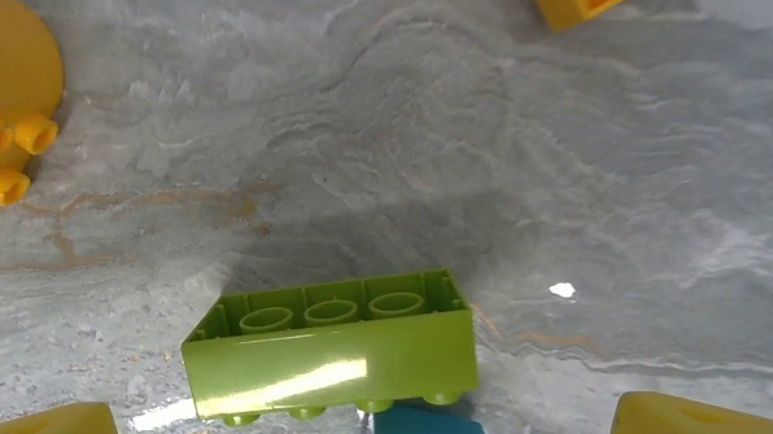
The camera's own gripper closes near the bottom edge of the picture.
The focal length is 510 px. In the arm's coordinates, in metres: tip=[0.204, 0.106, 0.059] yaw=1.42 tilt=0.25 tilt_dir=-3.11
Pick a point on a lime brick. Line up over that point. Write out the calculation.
Lime brick: pixel (332, 353)
Going straight down, the gripper lands at: (368, 377)
Error right in the image ≈ -0.008 m
Error up in the image ≈ 0.006 m
Image right, in the arm's axes = (cos(yaw), sin(yaw)) = (cos(1.42), sin(1.42)) = (0.150, 0.989)
Image up, in the arm's axes = (-sin(yaw), cos(yaw)) = (-0.989, 0.150)
Move = error right × image right + error up × image up = -0.008 × (0.150, 0.989) + 0.006 × (-0.989, 0.150) = (-0.007, -0.007) m
New position = tip + move = (0.204, 0.106) + (-0.007, -0.007) = (0.197, 0.099) m
Length of the move = √((-0.007)² + (-0.007)²) = 0.010 m
Lined up before moving (within 0.02 m)? 0.010 < 0.02, so yes
